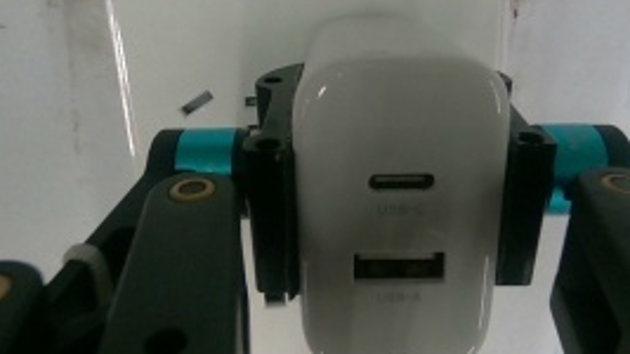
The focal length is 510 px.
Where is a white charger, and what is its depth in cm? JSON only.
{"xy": [402, 109], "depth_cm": 7.5}
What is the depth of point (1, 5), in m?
0.13
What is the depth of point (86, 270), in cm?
6.8
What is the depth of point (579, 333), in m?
0.07
